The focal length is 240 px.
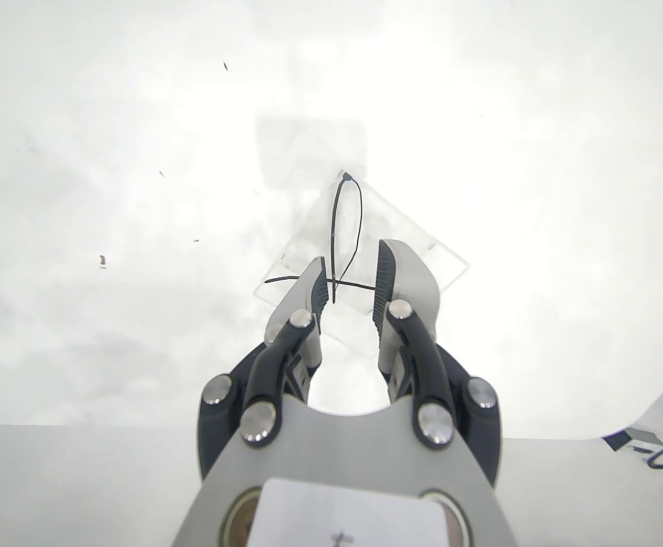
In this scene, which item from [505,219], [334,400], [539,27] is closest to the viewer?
[539,27]

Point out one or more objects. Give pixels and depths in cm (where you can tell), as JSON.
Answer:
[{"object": "clear plate", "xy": [415, 233]}, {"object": "looped zip tie", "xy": [345, 177]}, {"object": "counter", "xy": [151, 153], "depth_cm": 15.2}]

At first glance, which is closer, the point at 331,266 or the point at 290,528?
the point at 290,528

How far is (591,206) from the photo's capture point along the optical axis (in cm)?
14.2

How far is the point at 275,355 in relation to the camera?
7.7cm

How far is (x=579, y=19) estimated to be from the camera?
0.099m

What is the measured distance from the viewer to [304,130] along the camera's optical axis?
13.7 cm

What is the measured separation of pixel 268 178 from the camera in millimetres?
153

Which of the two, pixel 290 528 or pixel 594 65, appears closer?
pixel 290 528

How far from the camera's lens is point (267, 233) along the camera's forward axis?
17.3 centimetres

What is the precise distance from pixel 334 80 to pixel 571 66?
13.0cm

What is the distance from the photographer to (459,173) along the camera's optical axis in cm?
14.1

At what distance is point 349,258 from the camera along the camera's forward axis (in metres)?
0.177

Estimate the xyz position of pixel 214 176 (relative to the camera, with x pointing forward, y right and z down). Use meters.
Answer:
(0.155, -0.076, -0.064)

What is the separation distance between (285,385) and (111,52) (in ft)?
0.634

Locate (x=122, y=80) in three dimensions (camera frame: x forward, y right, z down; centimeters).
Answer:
(13.3, -11.7, -10.9)

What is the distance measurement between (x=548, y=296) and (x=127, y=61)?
12.69 inches

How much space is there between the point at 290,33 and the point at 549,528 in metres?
1.031
